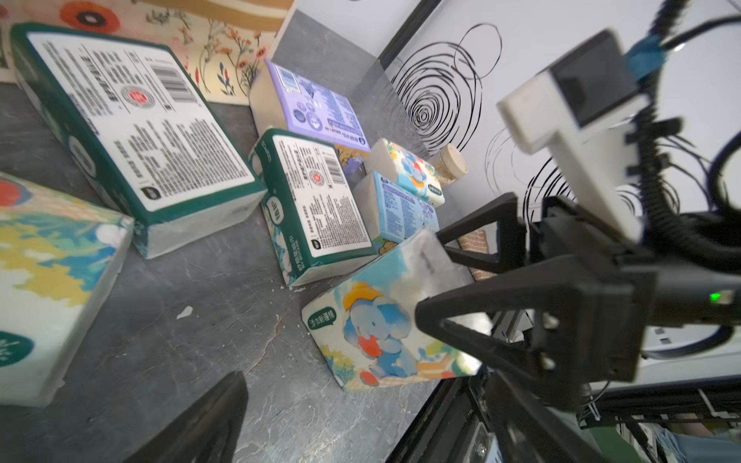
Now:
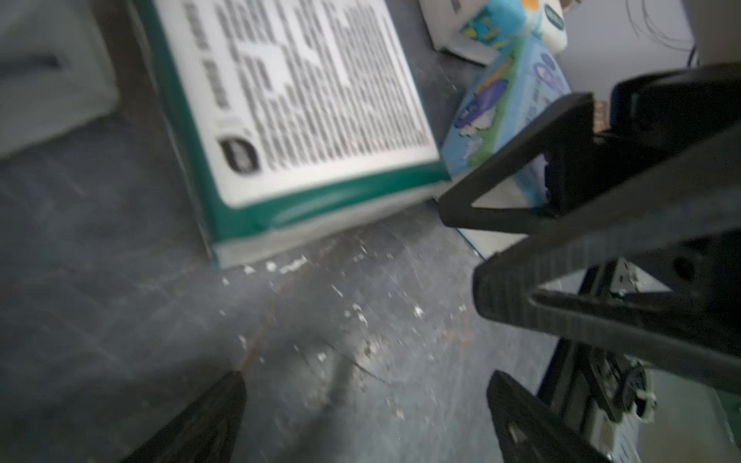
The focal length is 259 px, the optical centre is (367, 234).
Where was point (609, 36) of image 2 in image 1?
[482, 194]
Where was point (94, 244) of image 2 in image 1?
[232, 267]
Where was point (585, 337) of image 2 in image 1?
moved
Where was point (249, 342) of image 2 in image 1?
[280, 317]
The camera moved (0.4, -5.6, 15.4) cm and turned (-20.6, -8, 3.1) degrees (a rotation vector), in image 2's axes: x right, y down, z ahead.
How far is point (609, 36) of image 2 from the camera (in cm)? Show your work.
In image 1: (482, 194)
Lens distortion: small, but non-square pixels can throw off triangulation
Estimated depth ~ 40.9 cm
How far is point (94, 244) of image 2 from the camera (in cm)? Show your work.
In image 1: (232, 267)
Lens distortion: small
Without the rotation = (232, 267) rotated by (20.6, 8, -3.1) degrees = (273, 179)
Shift in x = 273 - 94 = 179 px
Pixels from centre = 273 - 367 = -94 px
Depth = (focal length * move right - pixels from centre * move ahead) / shift = (259 * 0.4 - (-94) * 15.4) / 179 = (103.6 - (-1447.6)) / 179 = 1551.2 / 179 = 8.7 cm
